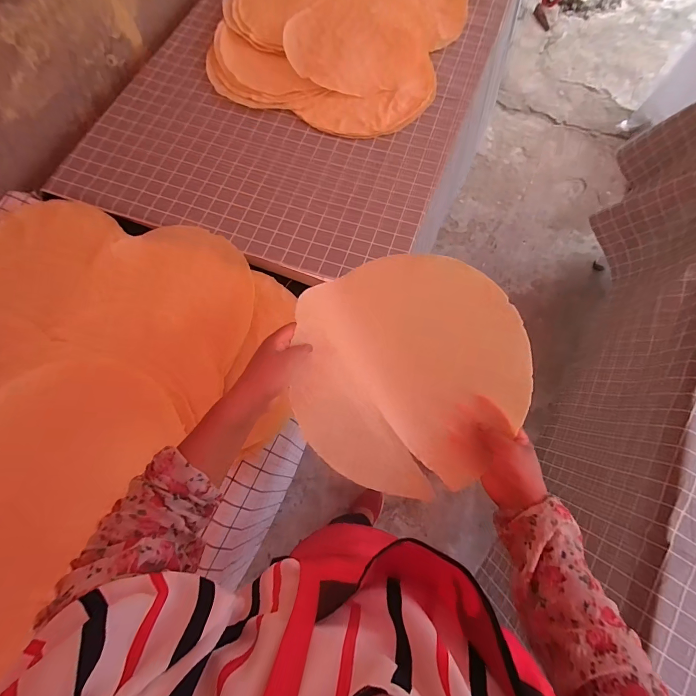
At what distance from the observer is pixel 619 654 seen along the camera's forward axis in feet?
1.09

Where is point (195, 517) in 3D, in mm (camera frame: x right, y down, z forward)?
(-163, 181, 382)

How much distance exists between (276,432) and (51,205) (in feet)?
2.30

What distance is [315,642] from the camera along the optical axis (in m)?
0.24

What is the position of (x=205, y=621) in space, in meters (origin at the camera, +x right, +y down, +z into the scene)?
(-0.096, 0.184, 0.240)

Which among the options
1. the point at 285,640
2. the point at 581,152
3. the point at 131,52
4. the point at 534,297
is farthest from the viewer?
the point at 581,152

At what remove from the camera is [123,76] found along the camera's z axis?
100.2cm

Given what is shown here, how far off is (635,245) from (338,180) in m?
0.89

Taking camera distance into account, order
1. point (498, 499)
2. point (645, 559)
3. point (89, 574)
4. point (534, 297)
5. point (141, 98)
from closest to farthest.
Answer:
point (89, 574) → point (498, 499) → point (645, 559) → point (141, 98) → point (534, 297)

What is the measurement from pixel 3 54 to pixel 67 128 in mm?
179

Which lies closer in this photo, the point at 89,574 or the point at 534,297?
the point at 89,574

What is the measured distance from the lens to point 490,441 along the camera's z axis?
0.48m

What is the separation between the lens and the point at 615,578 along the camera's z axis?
0.63 meters

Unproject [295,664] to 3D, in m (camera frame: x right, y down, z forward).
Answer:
(-0.032, 0.195, 0.221)

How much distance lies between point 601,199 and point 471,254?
0.70 meters

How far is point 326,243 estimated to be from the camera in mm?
739

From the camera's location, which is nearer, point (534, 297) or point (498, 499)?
point (498, 499)

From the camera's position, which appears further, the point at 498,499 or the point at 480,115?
the point at 480,115

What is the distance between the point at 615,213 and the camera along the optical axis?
1.05m

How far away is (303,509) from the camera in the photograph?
126.5 cm

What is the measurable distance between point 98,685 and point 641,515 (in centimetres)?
79.6

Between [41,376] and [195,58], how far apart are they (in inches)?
34.06

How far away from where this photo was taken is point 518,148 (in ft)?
5.72
